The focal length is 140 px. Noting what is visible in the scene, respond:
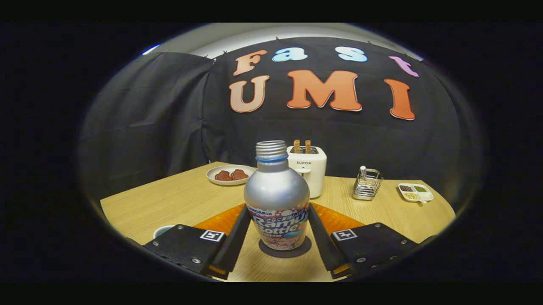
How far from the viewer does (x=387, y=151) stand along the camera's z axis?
0.513m

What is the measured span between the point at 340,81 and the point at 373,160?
470 millimetres

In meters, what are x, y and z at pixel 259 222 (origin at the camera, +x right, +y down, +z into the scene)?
(-0.015, 0.072, 0.122)

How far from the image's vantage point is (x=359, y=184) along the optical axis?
0.357m

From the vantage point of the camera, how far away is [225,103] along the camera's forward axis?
2.624ft

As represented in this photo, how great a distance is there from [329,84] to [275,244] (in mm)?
723

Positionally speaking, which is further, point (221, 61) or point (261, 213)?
point (221, 61)

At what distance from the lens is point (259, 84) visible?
0.691m

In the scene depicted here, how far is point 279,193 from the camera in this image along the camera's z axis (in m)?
0.109

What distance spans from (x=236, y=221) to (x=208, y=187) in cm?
43.8

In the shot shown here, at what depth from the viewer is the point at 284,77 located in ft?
2.062

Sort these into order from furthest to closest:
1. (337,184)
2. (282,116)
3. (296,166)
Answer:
1. (282,116)
2. (337,184)
3. (296,166)

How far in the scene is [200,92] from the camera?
72.2cm

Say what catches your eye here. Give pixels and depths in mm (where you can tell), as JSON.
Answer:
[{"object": "small divided dish", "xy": [415, 192]}, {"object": "wooden table", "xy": [169, 199], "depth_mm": 340}, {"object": "bottle", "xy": [278, 199], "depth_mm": 108}, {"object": "wire basket", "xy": [367, 184]}, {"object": "cup", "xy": [162, 231]}, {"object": "dark round coaster", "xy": [285, 253]}]

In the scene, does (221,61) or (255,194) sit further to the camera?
(221,61)

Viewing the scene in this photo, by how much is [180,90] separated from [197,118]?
0.809 ft

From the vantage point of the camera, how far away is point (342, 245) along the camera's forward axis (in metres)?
0.060

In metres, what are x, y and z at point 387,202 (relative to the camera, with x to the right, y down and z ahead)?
(0.356, 0.163, 0.313)
